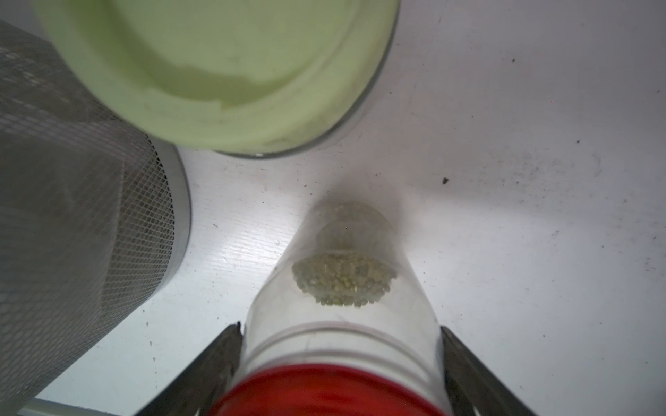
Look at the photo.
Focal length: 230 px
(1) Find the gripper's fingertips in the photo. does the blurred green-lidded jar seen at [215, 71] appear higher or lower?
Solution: Higher.
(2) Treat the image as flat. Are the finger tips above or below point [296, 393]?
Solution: Above.
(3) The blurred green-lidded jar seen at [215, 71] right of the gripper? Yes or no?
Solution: No.
